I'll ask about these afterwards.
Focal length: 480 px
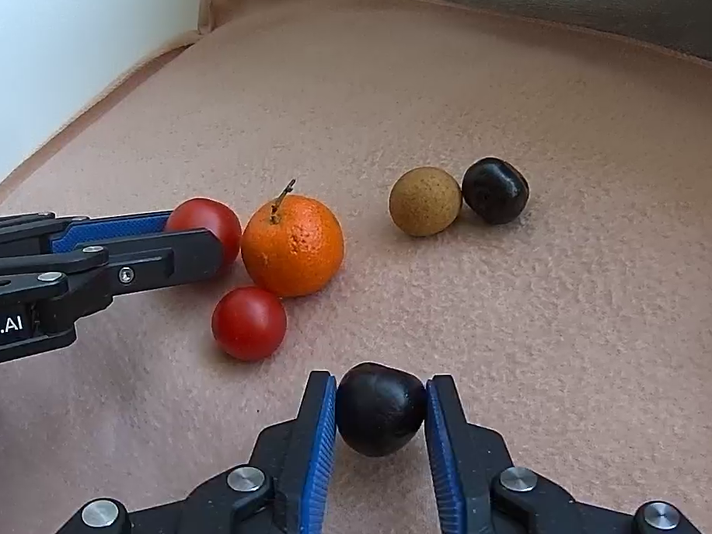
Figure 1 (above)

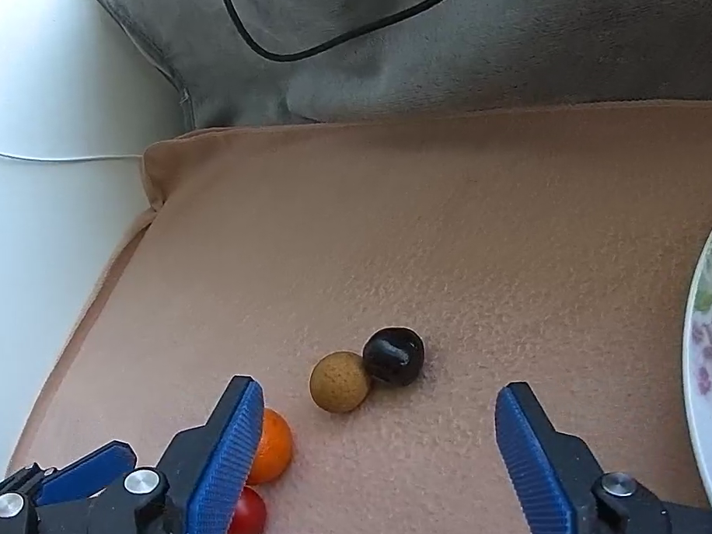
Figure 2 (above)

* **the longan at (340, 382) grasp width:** 2.6cm.
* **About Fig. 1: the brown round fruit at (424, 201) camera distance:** 16.7cm.
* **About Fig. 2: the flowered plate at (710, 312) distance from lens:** 12.5cm.
